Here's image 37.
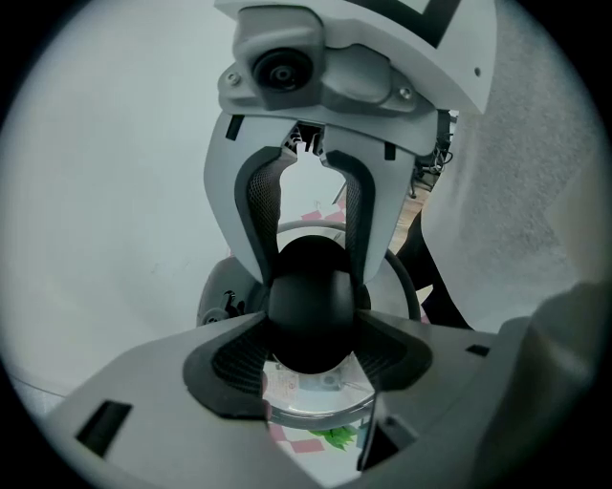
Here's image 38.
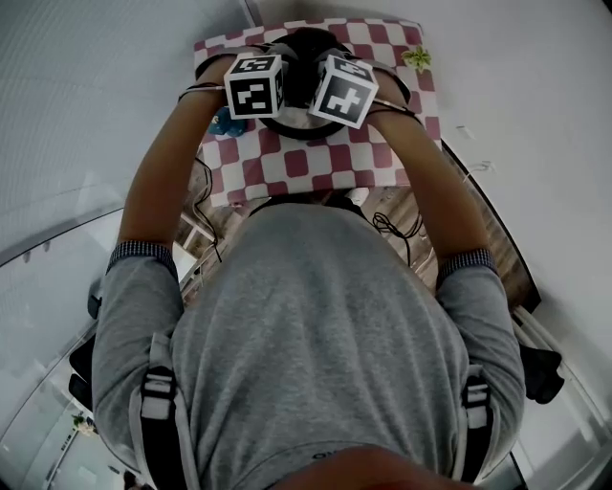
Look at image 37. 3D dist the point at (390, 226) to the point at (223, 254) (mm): 681
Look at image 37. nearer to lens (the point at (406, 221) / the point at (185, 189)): point at (185, 189)
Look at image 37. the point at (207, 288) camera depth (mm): 123
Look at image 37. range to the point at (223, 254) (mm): 608
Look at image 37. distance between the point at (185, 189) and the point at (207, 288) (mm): 477
